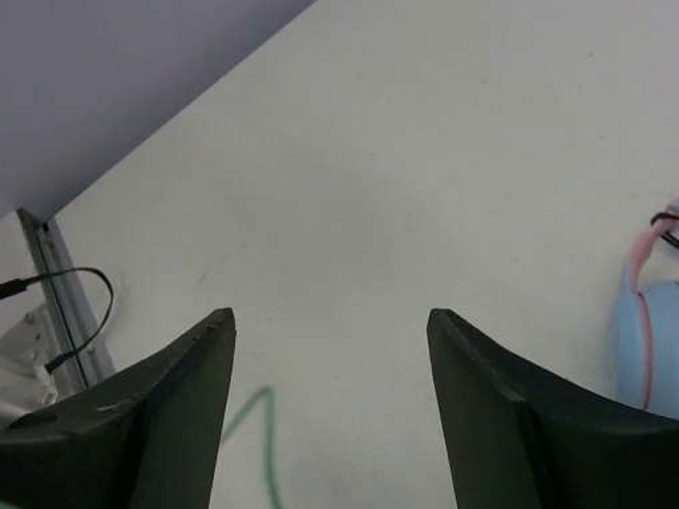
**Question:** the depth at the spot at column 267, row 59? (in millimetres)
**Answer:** approx. 660 mm

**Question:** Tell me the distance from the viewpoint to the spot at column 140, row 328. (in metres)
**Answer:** approx. 0.510 m

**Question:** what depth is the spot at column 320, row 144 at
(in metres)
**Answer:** approx. 0.546 m

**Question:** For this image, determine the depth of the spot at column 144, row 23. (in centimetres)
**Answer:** approx. 62.8 cm

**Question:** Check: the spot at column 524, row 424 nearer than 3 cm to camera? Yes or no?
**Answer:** no

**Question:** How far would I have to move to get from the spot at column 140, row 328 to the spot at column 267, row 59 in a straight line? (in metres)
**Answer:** approx. 0.370 m

